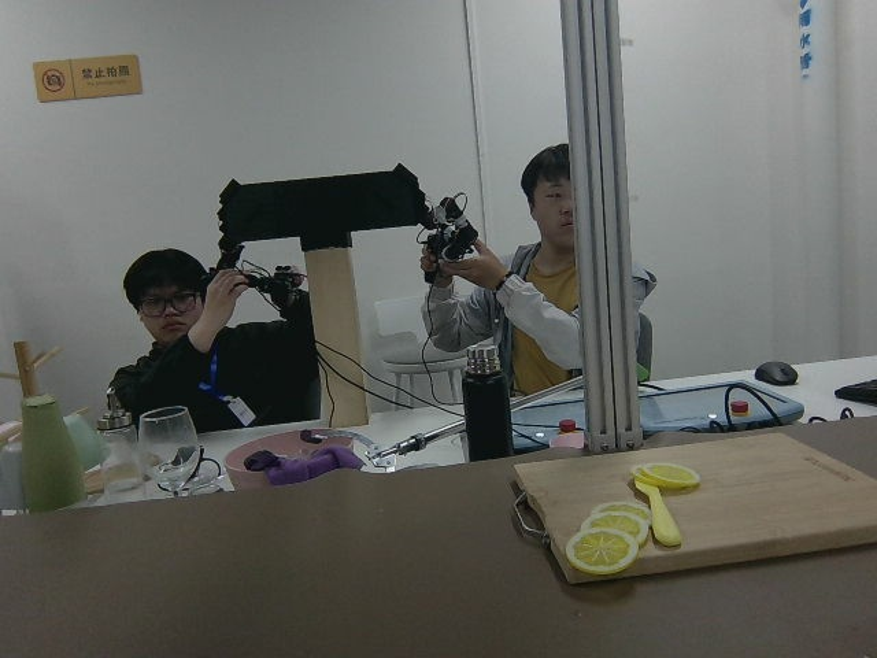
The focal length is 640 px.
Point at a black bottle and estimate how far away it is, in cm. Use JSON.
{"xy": [485, 384], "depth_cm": 93.7}
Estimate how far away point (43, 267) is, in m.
2.538
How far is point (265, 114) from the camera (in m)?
2.551
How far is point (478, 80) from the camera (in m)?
2.595
